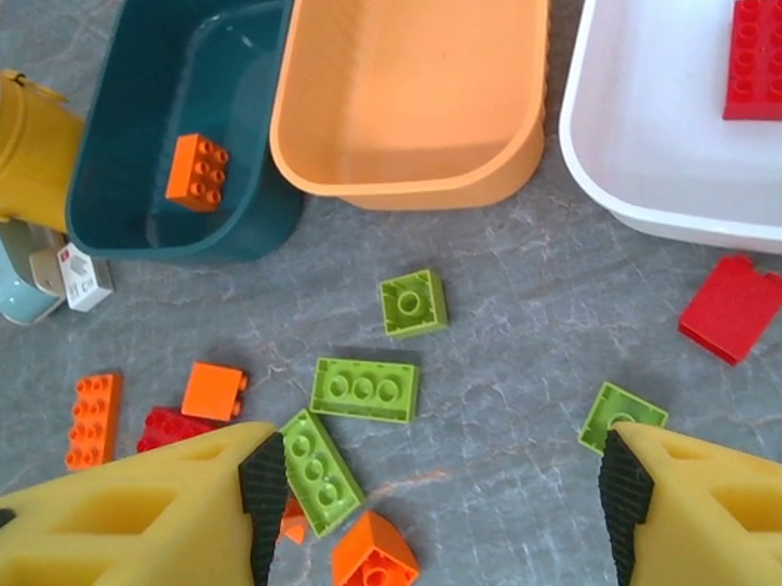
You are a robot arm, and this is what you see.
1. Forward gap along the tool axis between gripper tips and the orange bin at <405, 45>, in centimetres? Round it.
Roughly 36 cm.
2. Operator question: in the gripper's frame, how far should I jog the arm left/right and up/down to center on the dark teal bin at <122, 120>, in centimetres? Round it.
To center the dark teal bin at <122, 120> on the tool axis, the gripper moves 24 cm to the left and 4 cm down.
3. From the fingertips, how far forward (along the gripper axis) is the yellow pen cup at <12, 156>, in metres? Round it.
Roughly 0.30 m ahead of the tips.
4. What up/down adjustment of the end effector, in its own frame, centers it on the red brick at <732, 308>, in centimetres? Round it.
The up/down offset of the red brick at <732, 308> from the tool axis, in the gripper frame, is 7 cm down.
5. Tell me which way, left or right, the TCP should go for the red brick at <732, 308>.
For the red brick at <732, 308>, it's right.
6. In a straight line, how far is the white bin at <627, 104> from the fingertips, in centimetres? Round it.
Roughly 28 cm.
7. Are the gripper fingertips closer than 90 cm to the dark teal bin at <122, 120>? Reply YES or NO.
YES
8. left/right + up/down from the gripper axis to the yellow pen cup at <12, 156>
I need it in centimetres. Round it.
Move 29 cm to the left and 5 cm down.
